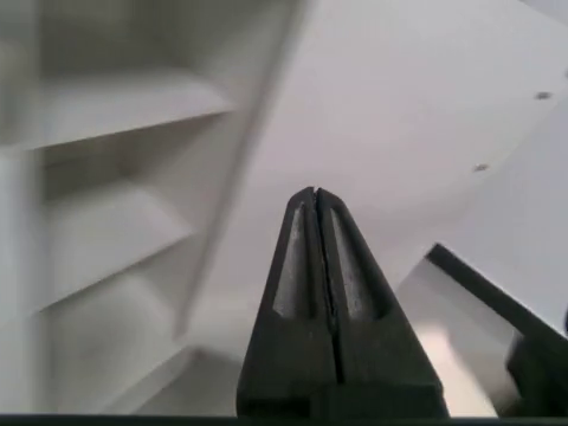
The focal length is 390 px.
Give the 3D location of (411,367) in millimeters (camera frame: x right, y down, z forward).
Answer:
(21, 26, 63)

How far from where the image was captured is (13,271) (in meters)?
0.278

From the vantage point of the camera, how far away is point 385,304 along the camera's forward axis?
76mm

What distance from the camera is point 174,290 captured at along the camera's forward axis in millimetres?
511

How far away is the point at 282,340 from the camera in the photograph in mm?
69

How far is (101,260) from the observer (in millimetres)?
351

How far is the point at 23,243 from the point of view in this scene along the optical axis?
0.905ft

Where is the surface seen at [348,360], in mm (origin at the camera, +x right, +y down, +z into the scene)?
(11, 25, 65)

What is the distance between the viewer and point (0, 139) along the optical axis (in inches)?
9.02

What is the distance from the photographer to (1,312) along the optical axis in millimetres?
285

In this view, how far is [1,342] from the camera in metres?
0.298

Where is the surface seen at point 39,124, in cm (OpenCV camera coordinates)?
(-16.0, -5.8, 24.8)
